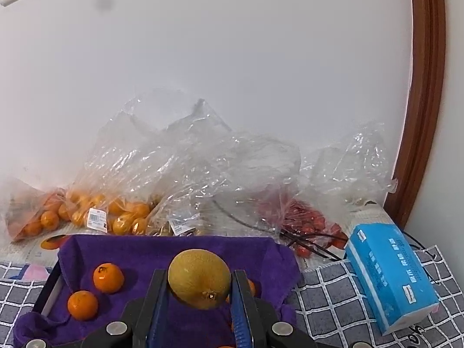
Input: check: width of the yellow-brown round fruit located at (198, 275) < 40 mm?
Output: Yes
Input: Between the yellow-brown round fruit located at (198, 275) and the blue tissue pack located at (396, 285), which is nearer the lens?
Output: The yellow-brown round fruit
